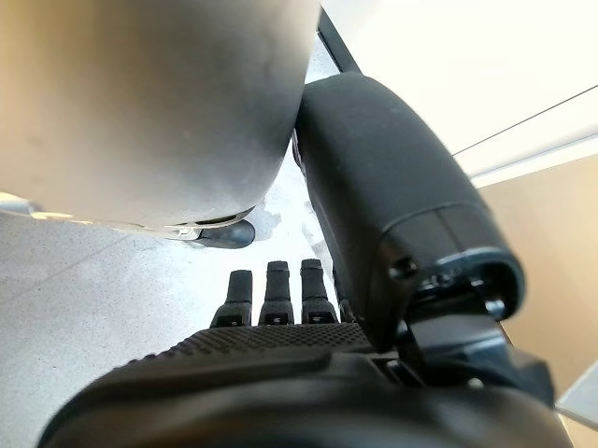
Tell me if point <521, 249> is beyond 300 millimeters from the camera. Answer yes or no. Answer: Yes.
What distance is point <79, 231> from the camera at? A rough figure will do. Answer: About 631 millimeters.
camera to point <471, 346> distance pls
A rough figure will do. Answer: About 47 millimeters.
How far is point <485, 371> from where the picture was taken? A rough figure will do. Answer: About 46 millimeters.
